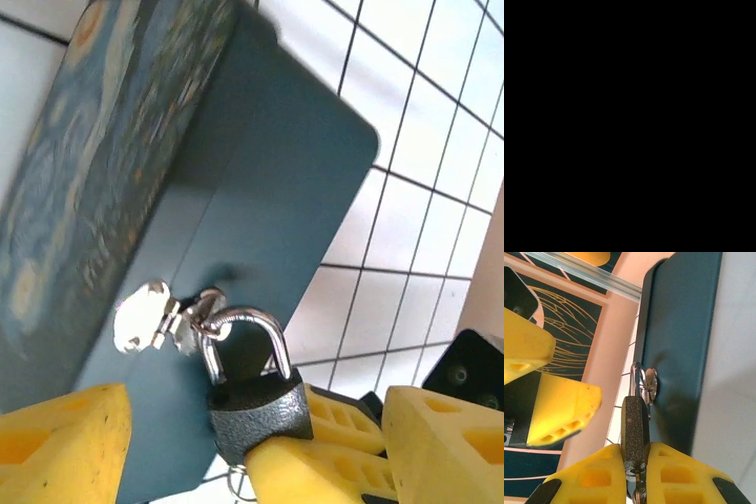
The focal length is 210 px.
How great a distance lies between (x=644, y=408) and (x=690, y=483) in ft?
0.118

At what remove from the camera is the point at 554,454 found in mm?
640

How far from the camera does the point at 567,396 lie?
0.152 metres

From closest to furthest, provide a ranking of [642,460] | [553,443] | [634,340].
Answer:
[642,460] < [553,443] < [634,340]

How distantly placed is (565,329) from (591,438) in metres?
0.368

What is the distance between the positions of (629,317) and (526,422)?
2.177 ft

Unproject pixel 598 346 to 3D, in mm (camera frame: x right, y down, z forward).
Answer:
(-107, -108, 710)

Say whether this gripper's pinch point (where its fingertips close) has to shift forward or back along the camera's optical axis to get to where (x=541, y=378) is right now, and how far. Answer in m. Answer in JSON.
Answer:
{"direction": "forward", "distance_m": 0.074}

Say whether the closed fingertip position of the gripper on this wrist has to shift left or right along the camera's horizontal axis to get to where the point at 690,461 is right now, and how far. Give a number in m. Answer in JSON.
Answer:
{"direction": "right", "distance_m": 0.019}

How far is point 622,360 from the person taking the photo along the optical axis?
0.717 meters

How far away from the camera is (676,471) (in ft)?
0.229

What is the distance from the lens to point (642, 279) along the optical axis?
0.706m

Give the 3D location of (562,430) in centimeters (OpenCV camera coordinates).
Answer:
(-5.0, 3.9, 15.4)

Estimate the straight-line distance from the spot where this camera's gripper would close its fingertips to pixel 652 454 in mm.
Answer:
16

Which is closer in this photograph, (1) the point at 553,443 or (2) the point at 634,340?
(1) the point at 553,443

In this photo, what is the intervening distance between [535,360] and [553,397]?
0.072 meters

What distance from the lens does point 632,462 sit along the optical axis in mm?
73

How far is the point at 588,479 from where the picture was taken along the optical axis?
68 mm

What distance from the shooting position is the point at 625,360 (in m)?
0.673

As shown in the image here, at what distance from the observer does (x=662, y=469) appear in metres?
0.069

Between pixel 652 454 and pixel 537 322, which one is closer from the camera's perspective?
pixel 652 454

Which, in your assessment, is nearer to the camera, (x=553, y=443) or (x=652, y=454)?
(x=652, y=454)

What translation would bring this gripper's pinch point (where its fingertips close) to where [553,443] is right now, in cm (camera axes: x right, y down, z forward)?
(-6.1, 1.5, 6.6)

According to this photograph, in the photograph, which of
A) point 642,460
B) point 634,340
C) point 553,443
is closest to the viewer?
point 642,460

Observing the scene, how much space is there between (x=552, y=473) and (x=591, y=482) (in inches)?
26.07

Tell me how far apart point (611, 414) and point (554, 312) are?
38.7 cm

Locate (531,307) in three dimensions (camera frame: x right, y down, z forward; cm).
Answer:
(-8.8, -6.3, 18.4)
